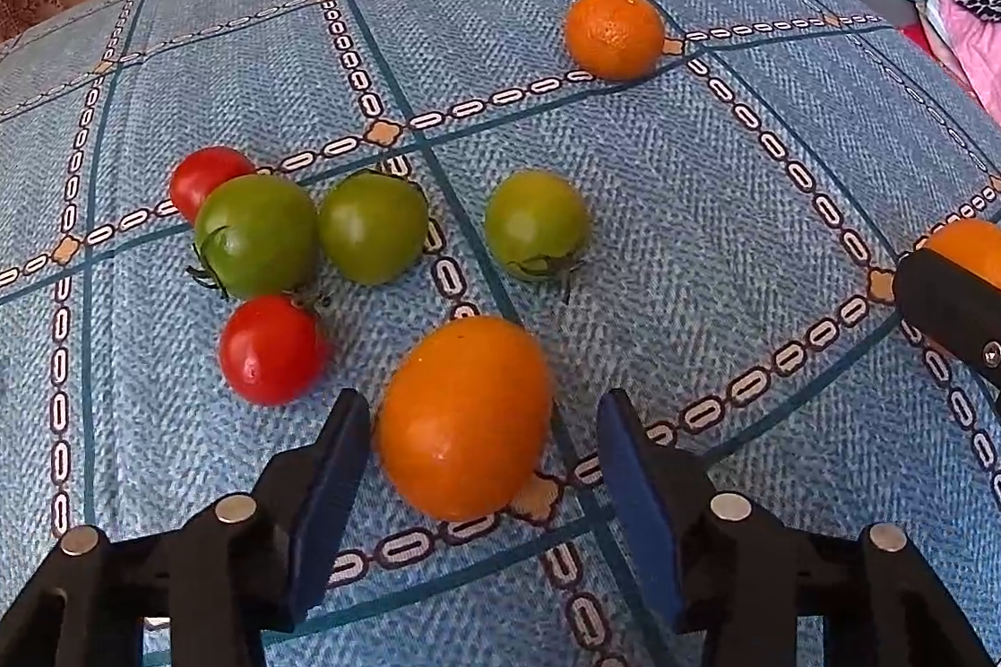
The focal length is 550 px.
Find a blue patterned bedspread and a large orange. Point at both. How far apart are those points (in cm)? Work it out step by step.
Blue patterned bedspread: pixel (710, 215), depth ~ 16.0 cm
Large orange: pixel (463, 418), depth ~ 9.9 cm
Difference across the image ~ 8.6 cm
Depth difference = 16.0 - 9.9 = 6.1 cm
Total distance = sqrt(difference across the image**2 + depth difference**2) = sqrt(8.6**2 + 6.1**2) = 10.5 cm
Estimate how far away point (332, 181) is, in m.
0.175
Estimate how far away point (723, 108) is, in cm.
18.9
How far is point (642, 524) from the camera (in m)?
0.081
